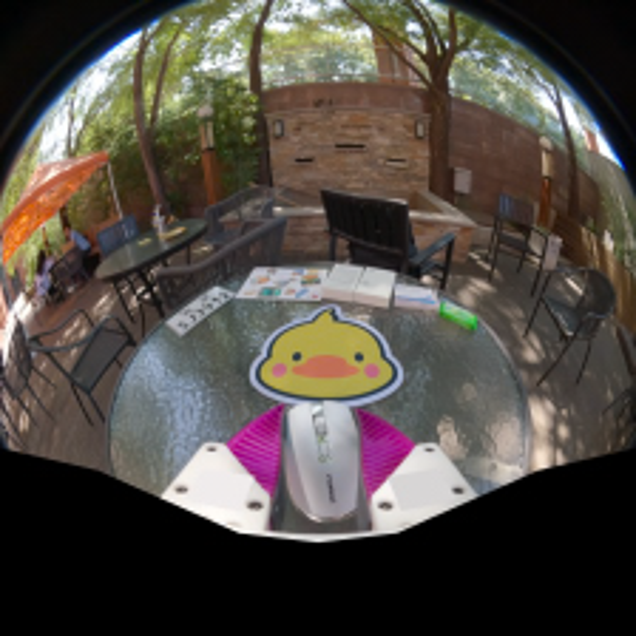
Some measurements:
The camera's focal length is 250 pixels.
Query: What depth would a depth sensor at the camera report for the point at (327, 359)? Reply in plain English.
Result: The point at (327, 359) sits 1.4 ft from the camera.
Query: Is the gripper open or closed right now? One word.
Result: Closed
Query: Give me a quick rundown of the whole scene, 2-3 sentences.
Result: The gripper is holding a white and grey computer mouse over a round glass patio table, right by a yellow duck-shaped mat. Papers, white boxes or booklets and a bright green item sit along the far side of the table. Around it is an outdoor patio with dark metal chairs, trees, a stone wall and an orange umbrella.
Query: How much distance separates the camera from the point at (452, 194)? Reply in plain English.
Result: In camera coordinates, the point at (452, 194) has a depth of 11.4 ft.
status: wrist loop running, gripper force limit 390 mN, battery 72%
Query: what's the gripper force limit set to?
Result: 390 mN
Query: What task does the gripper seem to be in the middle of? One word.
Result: Placing
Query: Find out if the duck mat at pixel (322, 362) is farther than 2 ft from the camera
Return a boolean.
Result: false
